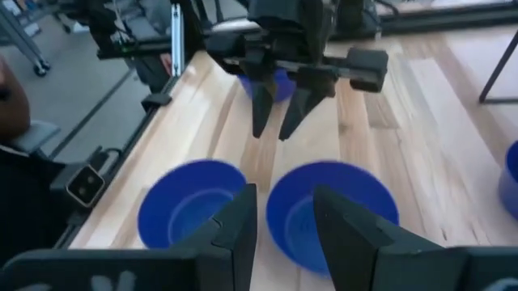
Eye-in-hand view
How far is the blue mini bowl at (504, 187) beyond where the jaws currently end, along the gripper axis? Approximately 0.125 m.
The blue mini bowl at (504, 187): left or right of the hand? Right.
